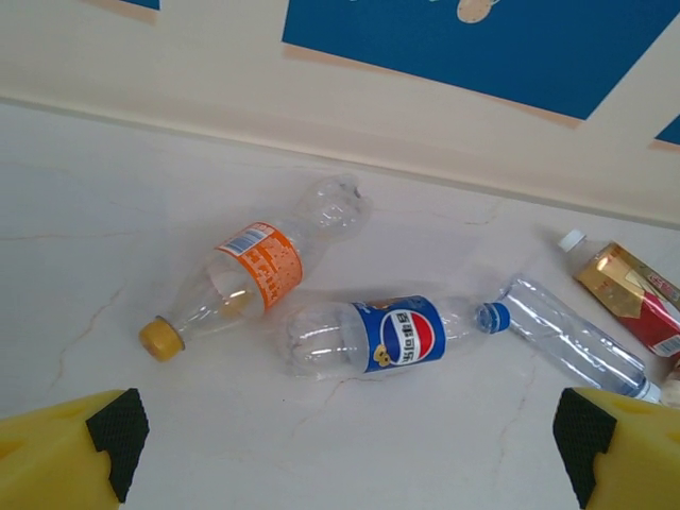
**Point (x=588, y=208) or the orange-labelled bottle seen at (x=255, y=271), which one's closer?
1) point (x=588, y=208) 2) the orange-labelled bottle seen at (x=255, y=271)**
2

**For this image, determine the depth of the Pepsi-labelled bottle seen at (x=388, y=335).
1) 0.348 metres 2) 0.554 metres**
1

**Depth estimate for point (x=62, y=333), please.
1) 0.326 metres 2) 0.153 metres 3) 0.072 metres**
1

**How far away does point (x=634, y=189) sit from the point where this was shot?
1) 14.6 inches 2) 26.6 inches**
2

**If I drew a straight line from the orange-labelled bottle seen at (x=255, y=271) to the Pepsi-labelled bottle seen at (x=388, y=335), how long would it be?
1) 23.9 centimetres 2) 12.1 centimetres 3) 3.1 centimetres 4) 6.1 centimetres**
2

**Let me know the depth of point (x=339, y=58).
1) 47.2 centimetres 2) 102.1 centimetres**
1

